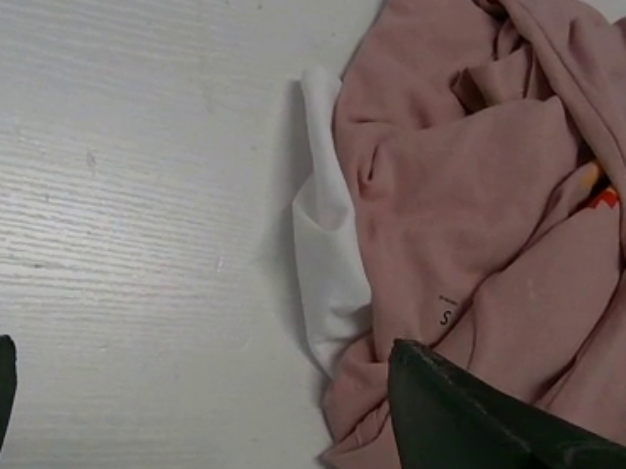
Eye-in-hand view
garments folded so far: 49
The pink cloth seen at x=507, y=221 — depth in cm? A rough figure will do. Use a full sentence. Looking through the camera, the pink cloth seen at x=507, y=221 is about 32 cm away.
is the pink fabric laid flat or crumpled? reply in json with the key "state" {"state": "crumpled"}
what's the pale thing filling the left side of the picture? a white wooden-looking surface
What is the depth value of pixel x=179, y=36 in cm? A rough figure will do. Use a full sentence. Pixel x=179, y=36 lies at roughly 31 cm from the camera.
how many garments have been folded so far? 49 garments have been folded so far.
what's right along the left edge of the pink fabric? a strip of white fabric
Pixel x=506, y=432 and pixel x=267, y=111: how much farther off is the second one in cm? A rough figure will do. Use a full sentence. Along the optical axis, pixel x=267, y=111 is offset behind pixel x=506, y=432 by 23 cm.
